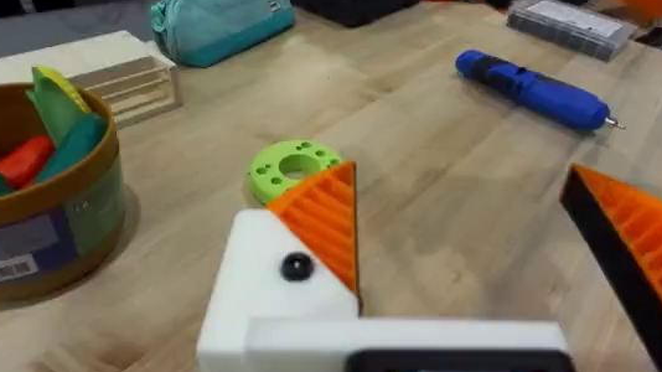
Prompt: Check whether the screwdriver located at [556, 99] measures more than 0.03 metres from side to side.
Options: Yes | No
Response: Yes

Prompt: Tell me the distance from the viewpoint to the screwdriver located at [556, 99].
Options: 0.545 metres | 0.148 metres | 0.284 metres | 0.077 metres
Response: 0.545 metres

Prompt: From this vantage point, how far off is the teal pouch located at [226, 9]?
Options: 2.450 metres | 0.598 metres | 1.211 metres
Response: 0.598 metres

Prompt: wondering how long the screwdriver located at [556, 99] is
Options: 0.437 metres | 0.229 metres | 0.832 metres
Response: 0.229 metres

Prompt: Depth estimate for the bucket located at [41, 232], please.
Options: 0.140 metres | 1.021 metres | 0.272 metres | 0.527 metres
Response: 0.272 metres

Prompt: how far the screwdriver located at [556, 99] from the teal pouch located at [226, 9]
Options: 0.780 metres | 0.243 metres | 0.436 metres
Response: 0.436 metres

